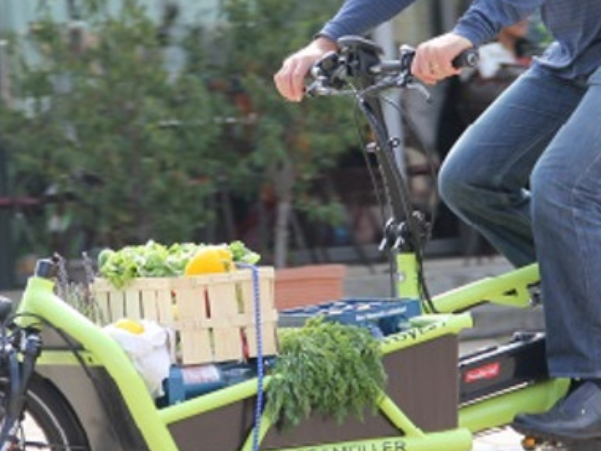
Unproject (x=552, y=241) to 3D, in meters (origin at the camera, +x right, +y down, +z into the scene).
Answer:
(0.54, 0.03, 10.13)

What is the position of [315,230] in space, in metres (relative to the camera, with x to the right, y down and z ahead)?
(0.07, 0.02, 21.22)

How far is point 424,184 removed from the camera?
71.3ft

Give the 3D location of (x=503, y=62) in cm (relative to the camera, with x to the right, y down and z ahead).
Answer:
(92, -74, 2138)

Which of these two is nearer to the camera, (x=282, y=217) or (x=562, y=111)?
(x=562, y=111)

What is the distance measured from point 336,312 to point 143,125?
25.9 feet

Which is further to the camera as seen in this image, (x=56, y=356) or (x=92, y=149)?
(x=92, y=149)

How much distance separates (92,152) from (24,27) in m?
3.85

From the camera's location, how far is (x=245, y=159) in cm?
1844

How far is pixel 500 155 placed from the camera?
1053 centimetres

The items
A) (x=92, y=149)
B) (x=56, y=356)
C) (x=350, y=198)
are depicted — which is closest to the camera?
(x=56, y=356)

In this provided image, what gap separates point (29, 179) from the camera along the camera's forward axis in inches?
776

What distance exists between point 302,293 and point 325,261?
127 inches

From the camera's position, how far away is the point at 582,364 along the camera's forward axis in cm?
1023

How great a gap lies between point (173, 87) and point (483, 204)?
776cm

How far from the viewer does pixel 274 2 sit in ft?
62.0

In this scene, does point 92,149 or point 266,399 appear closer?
point 266,399

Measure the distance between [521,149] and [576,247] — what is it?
0.49m

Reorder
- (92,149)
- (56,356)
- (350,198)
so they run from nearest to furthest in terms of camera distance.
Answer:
(56,356) < (92,149) < (350,198)

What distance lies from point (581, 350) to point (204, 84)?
855 cm

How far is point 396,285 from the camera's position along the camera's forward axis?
10542mm

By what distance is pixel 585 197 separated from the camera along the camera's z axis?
1014 centimetres

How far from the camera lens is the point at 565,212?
396 inches
